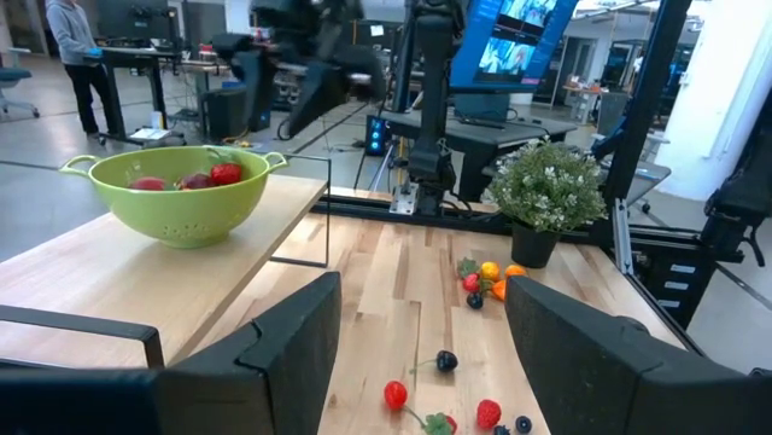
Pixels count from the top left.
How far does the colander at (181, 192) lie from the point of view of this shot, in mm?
306 mm.

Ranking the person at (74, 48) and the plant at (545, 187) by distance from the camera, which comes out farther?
The person.

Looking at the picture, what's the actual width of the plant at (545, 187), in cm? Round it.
19 cm.

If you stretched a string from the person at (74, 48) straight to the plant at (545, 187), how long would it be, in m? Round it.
3.99 m.

